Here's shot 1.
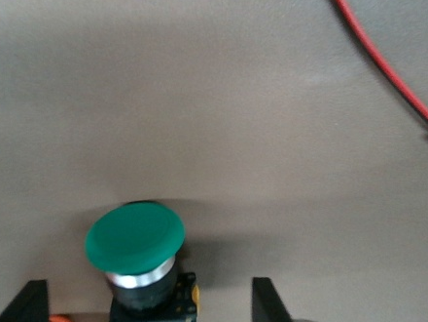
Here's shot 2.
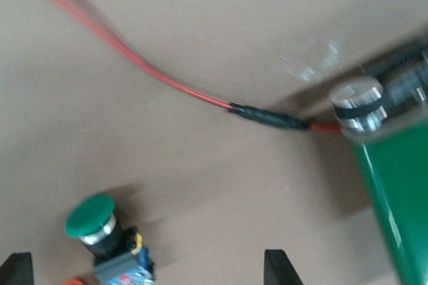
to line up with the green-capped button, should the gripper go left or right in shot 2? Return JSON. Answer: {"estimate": "left"}
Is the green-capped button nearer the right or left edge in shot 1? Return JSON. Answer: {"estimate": "left"}
